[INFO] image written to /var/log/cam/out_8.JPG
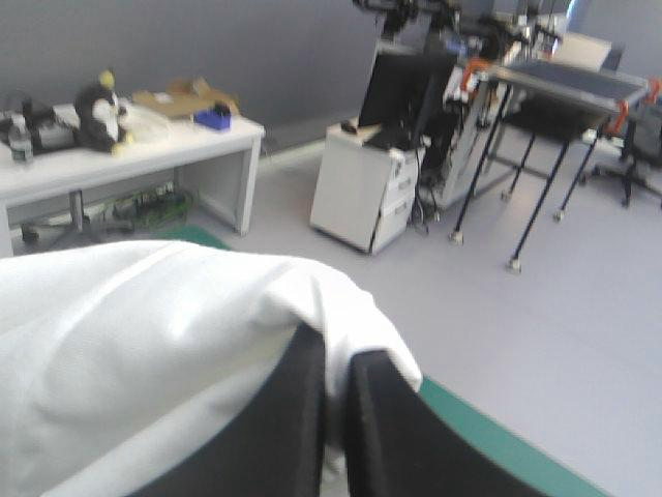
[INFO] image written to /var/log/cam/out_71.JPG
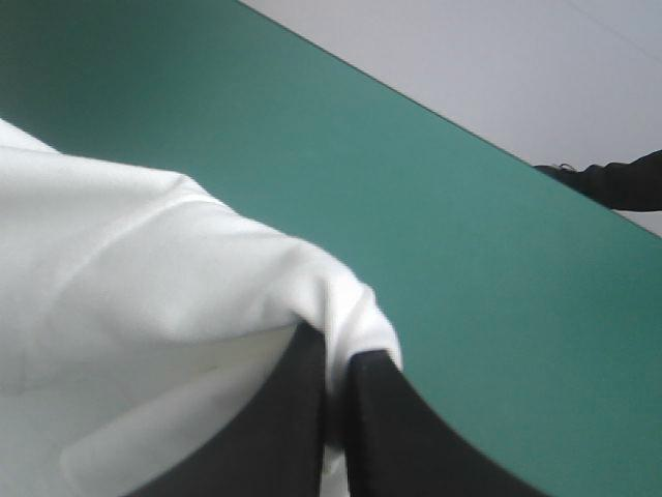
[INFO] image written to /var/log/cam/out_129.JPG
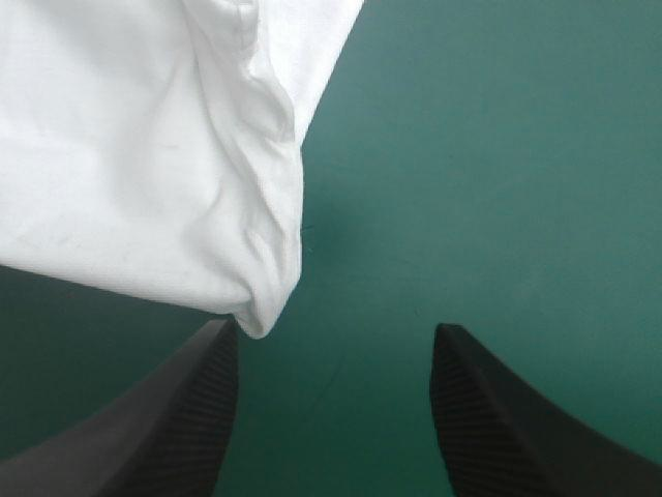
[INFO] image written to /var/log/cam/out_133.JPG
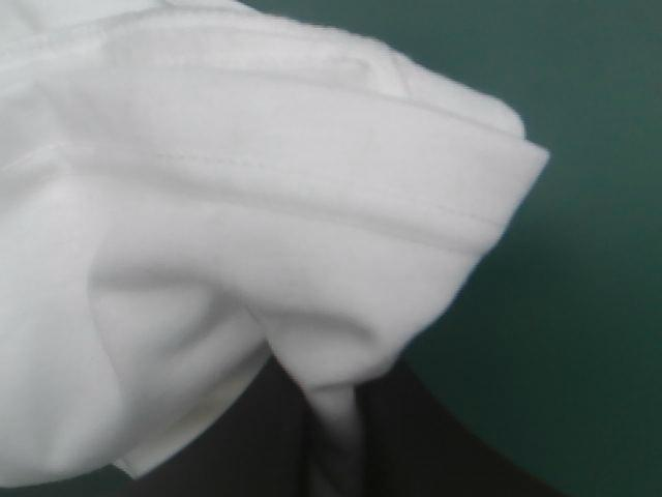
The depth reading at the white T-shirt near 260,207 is 8 centimeters.
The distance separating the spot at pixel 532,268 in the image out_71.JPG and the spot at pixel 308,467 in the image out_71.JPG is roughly 43 centimeters.
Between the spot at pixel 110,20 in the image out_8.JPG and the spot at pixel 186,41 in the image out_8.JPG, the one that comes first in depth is the spot at pixel 110,20 in the image out_8.JPG.
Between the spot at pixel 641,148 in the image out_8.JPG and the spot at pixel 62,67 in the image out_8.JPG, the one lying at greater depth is the spot at pixel 641,148 in the image out_8.JPG.
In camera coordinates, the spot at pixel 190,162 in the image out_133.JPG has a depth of 8 centimeters.
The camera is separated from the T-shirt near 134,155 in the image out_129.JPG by 20 centimeters.
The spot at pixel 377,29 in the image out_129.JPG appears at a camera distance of 22 centimeters.
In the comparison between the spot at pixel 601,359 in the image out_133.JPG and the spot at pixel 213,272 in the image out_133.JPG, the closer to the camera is the spot at pixel 213,272 in the image out_133.JPG.
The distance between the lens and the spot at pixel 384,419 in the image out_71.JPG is 8 centimeters.
